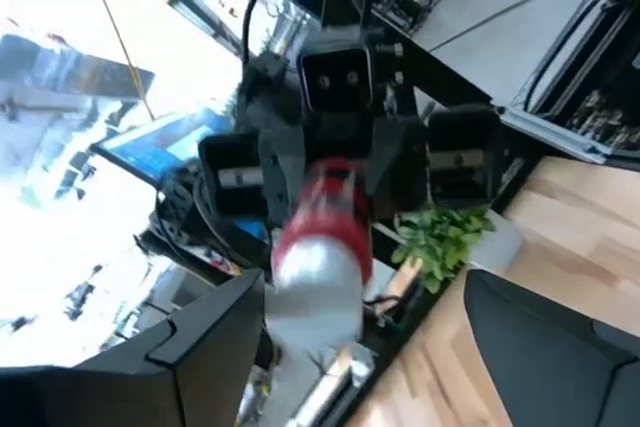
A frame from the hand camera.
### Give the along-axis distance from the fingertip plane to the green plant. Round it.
30 centimeters

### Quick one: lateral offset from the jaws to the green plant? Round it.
right: 11 centimeters

